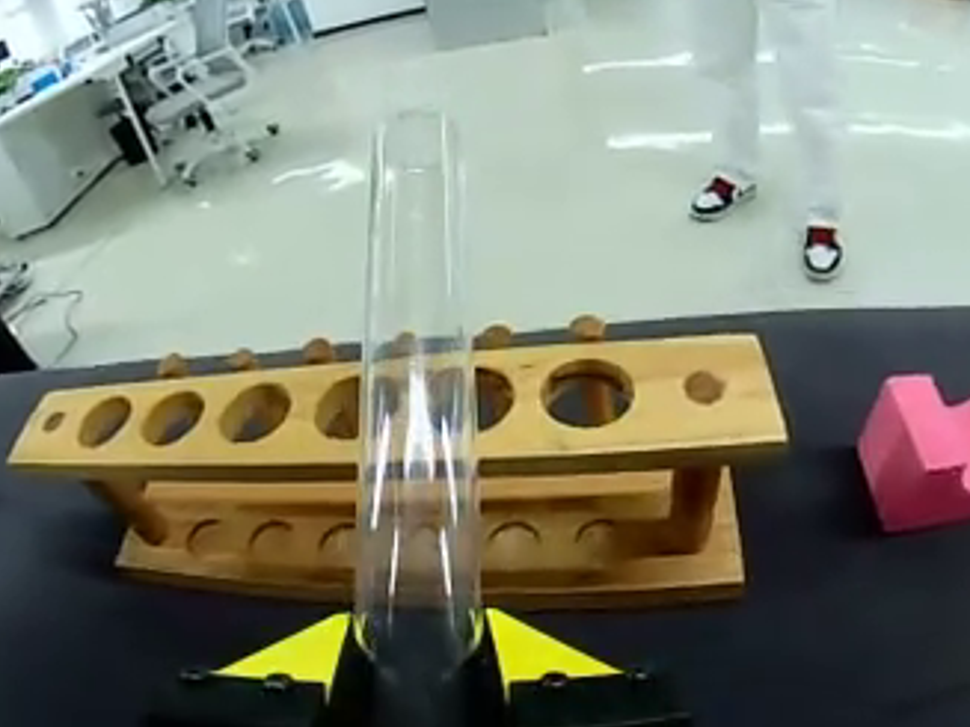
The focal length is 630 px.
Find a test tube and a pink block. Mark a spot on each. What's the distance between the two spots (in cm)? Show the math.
Test tube: at (419, 508), depth ~ 10.7 cm
Pink block: at (944, 464), depth ~ 15.0 cm
Offset in the image plane ~ 16.4 cm
Depth offset = 15.0 - 10.7 = 4.3 cm
Total distance = sqrt(offset in the image plane**2 + depth offset**2) = sqrt(16.4**2 + 4.3**2) = 17.0 cm
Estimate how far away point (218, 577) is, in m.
0.221
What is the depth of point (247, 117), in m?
3.219
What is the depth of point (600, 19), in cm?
329.1
